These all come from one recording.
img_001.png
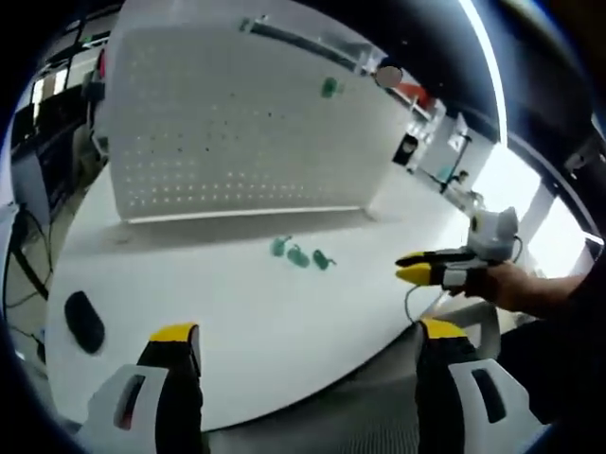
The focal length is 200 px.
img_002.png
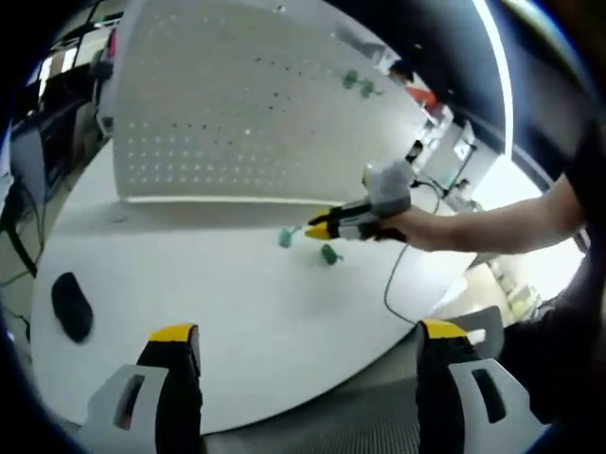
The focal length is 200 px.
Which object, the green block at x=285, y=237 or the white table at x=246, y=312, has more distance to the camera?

The green block.

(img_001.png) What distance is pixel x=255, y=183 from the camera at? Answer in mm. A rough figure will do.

Around 412 millimeters.

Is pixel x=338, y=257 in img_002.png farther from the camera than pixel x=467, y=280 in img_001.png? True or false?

True.

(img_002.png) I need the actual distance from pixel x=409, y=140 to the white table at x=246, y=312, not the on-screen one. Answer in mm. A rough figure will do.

Around 612 millimeters.

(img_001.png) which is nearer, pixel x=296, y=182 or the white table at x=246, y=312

The white table at x=246, y=312.

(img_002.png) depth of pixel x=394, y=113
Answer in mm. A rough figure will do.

Around 410 millimeters.

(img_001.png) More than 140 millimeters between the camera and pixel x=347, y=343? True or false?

True.

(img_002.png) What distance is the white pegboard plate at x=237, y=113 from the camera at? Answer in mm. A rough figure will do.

Around 278 millimeters.

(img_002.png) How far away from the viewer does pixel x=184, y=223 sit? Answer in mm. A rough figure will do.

Around 310 millimeters.

